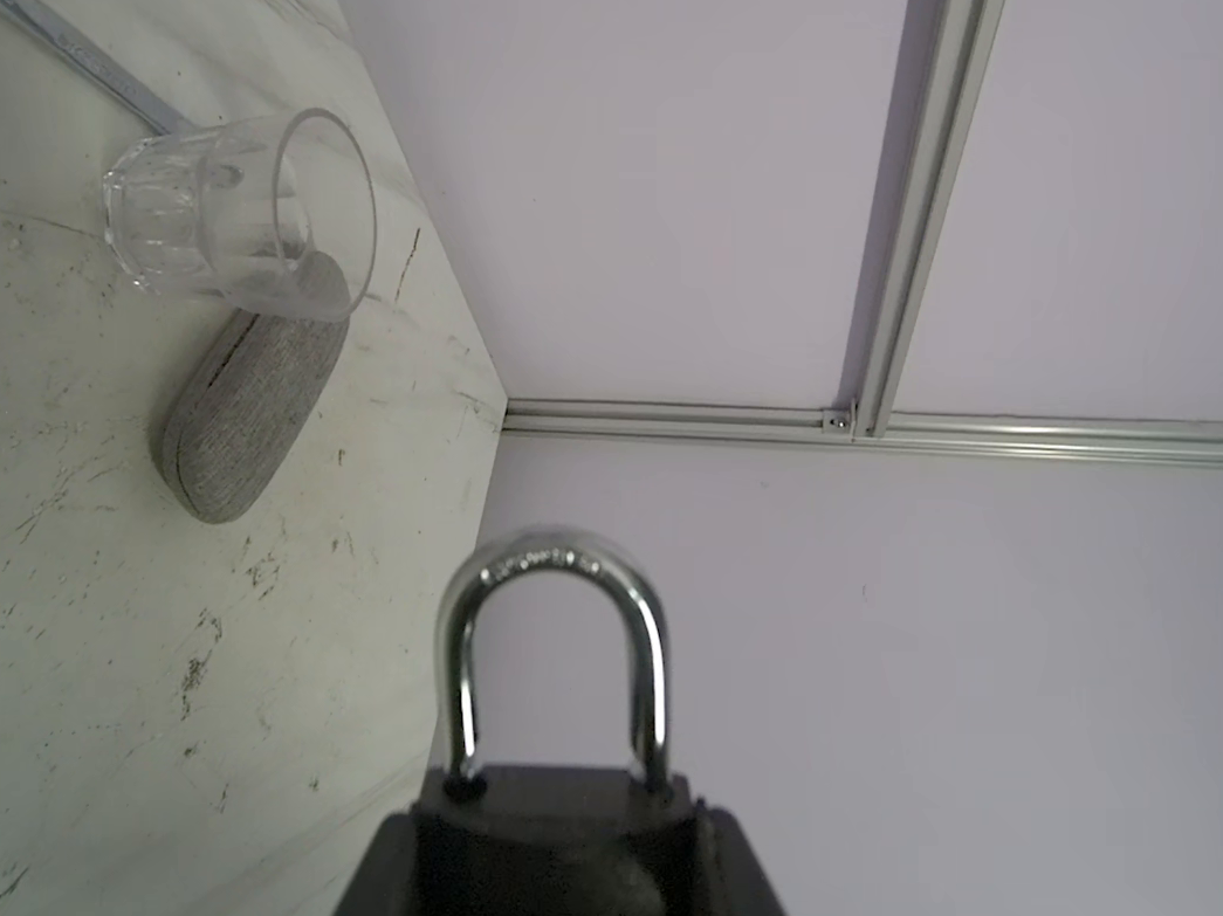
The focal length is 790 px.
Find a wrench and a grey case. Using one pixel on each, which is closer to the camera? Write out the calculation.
Wrench: at (29, 14), depth ≈ 29.6 cm
Grey case: at (248, 415), depth ≈ 37.8 cm
Comparison: 29.6 < 37.8
Answer: wrench
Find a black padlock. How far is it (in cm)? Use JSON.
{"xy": [540, 879], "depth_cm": 8.8}
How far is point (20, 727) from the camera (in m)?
0.31
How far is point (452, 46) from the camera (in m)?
0.55
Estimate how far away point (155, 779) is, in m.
0.38
